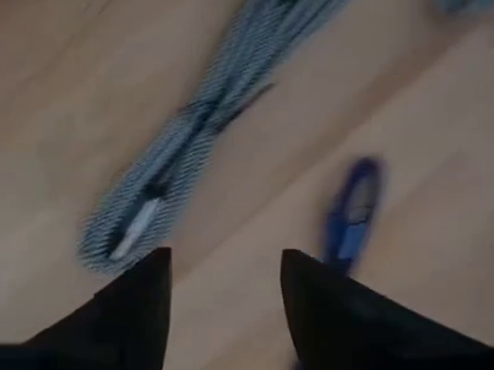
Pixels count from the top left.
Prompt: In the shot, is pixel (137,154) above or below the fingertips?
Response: Pixel (137,154) appears above the fingertips in the shot.

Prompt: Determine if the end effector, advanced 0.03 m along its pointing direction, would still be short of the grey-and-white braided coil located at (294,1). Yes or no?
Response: Yes

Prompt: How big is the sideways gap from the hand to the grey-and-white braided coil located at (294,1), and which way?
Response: Best guess: 1.2 in right.

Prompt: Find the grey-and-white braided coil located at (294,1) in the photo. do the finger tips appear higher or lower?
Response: In the photo, the finger tips appear lower than the grey-and-white braided coil located at (294,1).

